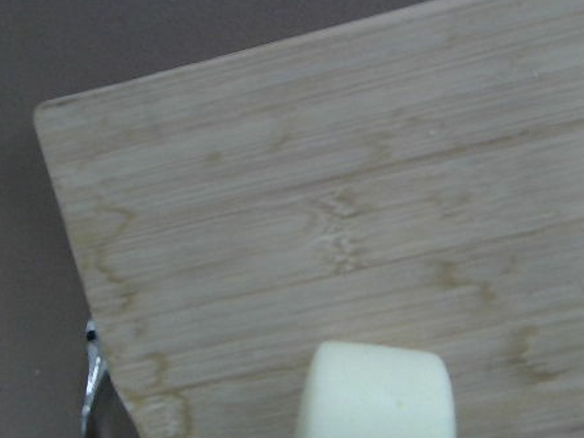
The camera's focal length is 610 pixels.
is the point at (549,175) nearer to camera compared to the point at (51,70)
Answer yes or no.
yes
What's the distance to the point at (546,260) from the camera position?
approximately 15.2 centimetres
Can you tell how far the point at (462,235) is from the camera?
approximately 15.3 centimetres
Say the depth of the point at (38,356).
approximately 19.1 centimetres
